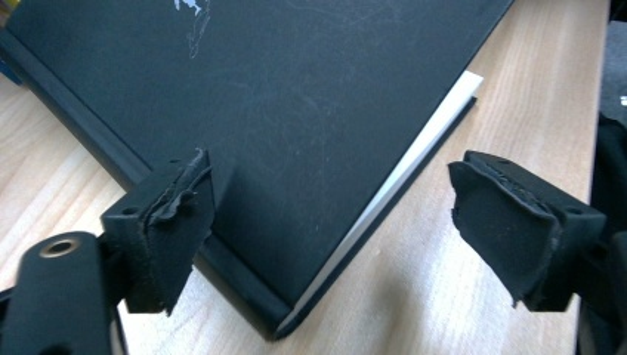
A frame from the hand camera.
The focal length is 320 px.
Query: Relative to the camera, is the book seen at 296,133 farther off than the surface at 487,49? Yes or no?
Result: no
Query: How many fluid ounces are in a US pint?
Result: There are 16 fluid ounces in a US pint.
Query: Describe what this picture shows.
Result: A black hardcover book lies on a light wood surface, with the worn black fingers of a gripper on either side of one corner.
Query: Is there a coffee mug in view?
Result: No, there's no mug.
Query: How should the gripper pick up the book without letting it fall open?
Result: Pinch both covers together firmly.
